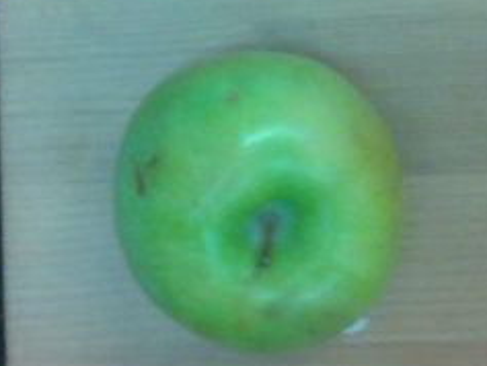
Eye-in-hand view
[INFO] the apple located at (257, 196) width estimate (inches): 2.6
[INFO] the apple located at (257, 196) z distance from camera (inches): 11.0
